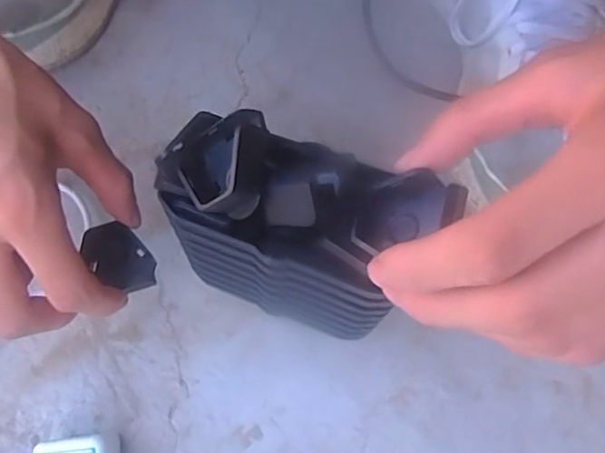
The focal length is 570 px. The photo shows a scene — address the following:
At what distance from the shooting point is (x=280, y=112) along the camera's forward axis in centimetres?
39.7

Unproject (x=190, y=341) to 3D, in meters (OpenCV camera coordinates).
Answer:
(-0.070, 0.071, 0.343)

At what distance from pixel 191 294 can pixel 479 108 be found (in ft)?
0.714

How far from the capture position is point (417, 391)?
341mm

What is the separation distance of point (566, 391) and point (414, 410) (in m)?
0.087

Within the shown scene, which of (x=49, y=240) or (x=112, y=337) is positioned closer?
(x=49, y=240)

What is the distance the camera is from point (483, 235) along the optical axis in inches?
6.14

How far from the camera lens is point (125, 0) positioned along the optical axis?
16.40 inches

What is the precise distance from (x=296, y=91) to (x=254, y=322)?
0.545ft

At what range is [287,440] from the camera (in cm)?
32.7

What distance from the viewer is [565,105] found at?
185mm

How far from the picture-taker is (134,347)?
33.9cm

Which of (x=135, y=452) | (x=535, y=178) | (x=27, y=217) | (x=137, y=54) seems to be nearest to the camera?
(x=535, y=178)

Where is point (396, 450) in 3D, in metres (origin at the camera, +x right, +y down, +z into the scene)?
(0.052, 0.128, 0.327)

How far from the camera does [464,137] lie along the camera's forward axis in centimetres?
20.2

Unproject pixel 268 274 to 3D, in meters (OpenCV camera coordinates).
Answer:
(-0.016, 0.022, 0.253)

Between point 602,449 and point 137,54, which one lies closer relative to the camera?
point 602,449

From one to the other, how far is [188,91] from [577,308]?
1.028 ft

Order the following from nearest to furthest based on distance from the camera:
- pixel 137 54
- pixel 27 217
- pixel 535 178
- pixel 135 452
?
pixel 535 178 < pixel 27 217 < pixel 135 452 < pixel 137 54

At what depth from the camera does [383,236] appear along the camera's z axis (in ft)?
0.731

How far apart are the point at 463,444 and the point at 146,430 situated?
0.183 meters

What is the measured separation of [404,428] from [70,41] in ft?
1.103

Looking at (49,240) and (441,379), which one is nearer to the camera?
(49,240)
